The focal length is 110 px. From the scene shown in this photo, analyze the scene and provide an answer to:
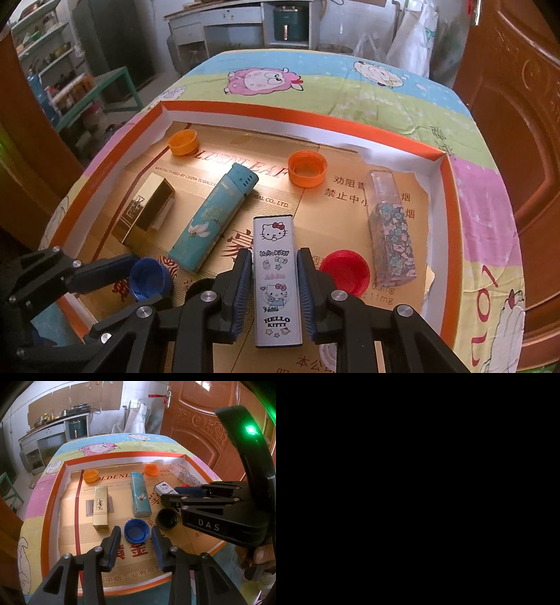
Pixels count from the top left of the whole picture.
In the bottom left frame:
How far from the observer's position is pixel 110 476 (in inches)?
7.72

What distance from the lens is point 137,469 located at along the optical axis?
0.22 metres

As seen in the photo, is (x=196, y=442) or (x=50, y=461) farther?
(x=196, y=442)

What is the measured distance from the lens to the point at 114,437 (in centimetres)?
37.0

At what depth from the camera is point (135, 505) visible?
0.14 meters

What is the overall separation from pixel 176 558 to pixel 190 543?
0.263 ft

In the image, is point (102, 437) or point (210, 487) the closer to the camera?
point (210, 487)

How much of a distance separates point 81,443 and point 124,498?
345 millimetres

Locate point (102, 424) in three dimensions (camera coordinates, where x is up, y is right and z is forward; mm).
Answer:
(1323, -597, 1384)

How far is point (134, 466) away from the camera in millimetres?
225

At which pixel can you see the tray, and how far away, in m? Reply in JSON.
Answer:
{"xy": [120, 454], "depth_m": 0.207}

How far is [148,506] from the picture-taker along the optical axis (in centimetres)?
14.5

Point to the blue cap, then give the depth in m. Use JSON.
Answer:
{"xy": [136, 531], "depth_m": 0.128}

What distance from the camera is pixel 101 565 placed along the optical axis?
0.07 meters

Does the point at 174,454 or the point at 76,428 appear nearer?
the point at 174,454

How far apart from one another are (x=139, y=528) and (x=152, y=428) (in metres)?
1.56

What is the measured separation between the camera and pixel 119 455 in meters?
0.21

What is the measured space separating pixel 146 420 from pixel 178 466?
149.7 cm

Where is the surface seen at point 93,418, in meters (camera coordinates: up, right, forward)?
(1.372, -0.719, 1.236)
